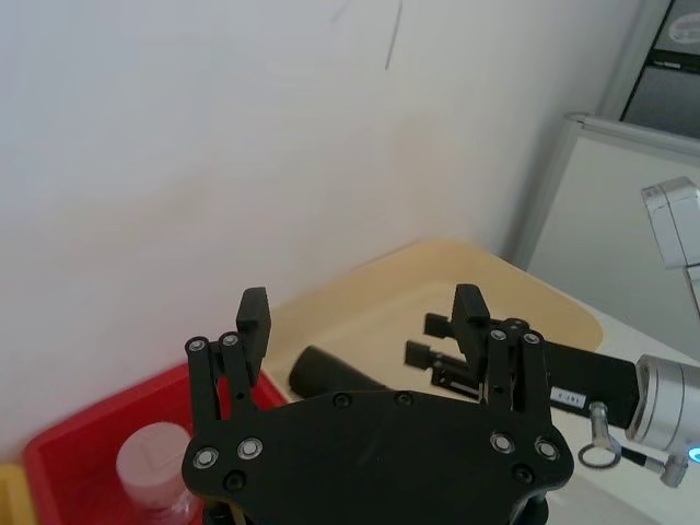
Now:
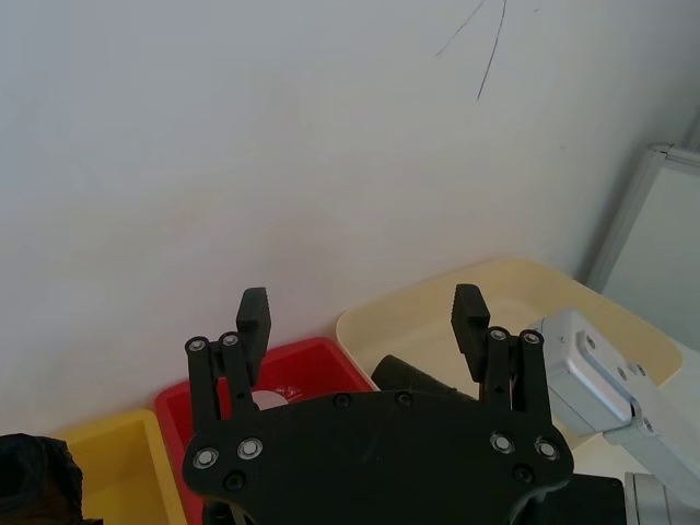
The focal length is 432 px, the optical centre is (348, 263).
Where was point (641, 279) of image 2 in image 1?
[565, 249]
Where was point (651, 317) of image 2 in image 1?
[575, 286]
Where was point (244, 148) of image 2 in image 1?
[96, 138]
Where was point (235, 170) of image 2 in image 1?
[88, 166]
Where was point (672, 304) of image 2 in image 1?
[593, 272]
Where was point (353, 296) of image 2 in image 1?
[267, 297]
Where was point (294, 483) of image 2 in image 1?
on the gripper
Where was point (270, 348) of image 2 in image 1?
[172, 366]
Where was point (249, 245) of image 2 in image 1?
[125, 255]
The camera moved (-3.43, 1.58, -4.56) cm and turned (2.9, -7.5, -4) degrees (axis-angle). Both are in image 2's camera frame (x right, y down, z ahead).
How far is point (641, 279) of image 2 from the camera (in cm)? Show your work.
Match in image 1: (565, 249)
Lens distortion: small
Corrected for the turn = (565, 249) rotated by (-2.9, 7.5, 4) degrees = (641, 289)
Disparity in y = 289 - 279 = 10 px
Pixels from centre = 289 - 263 = 26 px
Depth = (focal length * move down - pixels from centre * move ahead) / disparity = (432 * 1.58 - 26 * (-4.56)) / 10 = (682.56 - (-118.56)) / 10 = 801.12 / 10 = 80.1 cm
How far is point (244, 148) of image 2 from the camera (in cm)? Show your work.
Match in image 1: (96, 138)
Lens distortion: small
Corrected for the turn = (96, 138) rotated by (-2.9, 7.5, 4) degrees = (177, 154)
Disparity in x = 177 - 244 = -67 px
Pixels from centre = 177 - 348 = -171 px
Depth = (focal length * move right - pixels from centre * move ahead) / disparity = (432 * (-3.43) - (-171) * (-4.56)) / (-67) = (-1481.76 - 779.76) / (-67) = -2261.52 / (-67) = 33.8 cm
